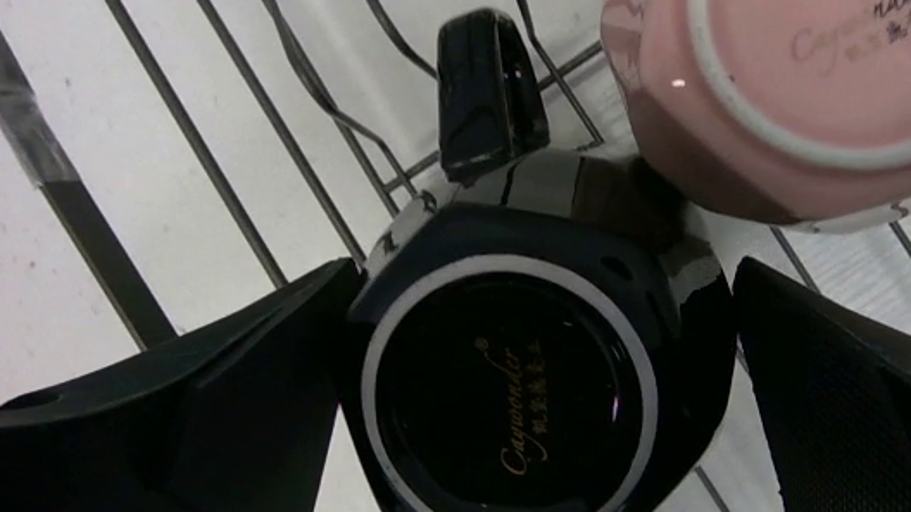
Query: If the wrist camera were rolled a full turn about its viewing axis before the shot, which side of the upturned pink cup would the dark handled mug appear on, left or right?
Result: left
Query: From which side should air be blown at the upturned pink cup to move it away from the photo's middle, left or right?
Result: left
